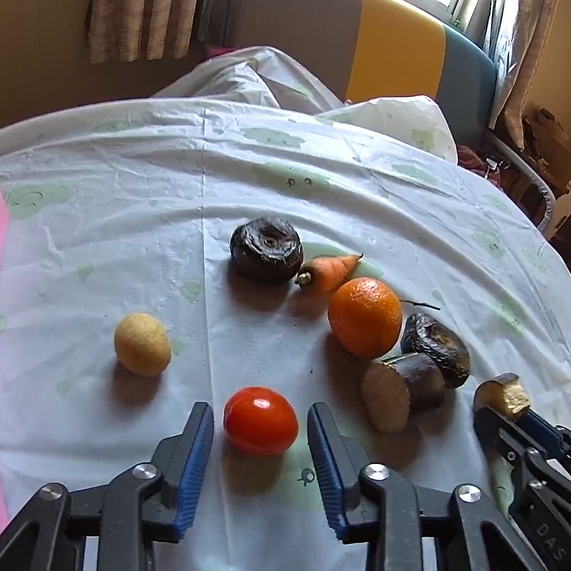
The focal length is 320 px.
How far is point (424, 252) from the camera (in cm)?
24.0
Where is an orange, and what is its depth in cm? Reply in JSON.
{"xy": [363, 311], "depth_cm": 14.7}
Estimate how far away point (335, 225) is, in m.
0.231
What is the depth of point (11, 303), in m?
0.143
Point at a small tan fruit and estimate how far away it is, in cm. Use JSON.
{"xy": [141, 339], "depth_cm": 12.8}
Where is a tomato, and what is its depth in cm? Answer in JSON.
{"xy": [259, 421], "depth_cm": 11.6}
